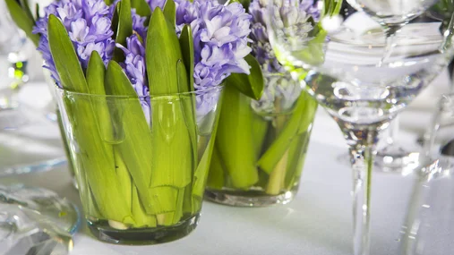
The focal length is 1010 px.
### The glass vase near (140, 162) less wide than 13 cm? Yes or no?
yes

### Longest side of the second glass vase near (261, 145) — how long? Roughly is fine.
roughly 9 cm

### Tell me the distance from the viewpoint to the glass vase near (140, 162). Roughly is fine.
roughly 58 cm

### open gripper how much for the green leaf blade near (167, 108)? Roughly is fine.
roughly 2 cm

